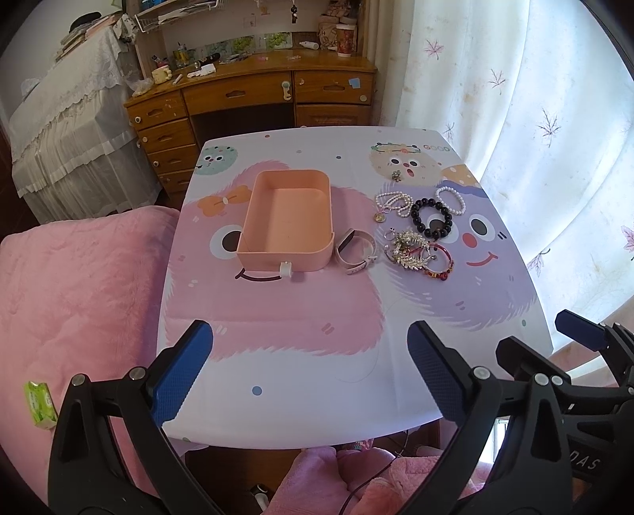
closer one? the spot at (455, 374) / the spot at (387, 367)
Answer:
The spot at (455, 374).
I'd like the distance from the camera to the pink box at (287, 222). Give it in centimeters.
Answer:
About 41.2 cm.
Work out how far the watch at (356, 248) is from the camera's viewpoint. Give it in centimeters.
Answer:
About 38.4 cm.
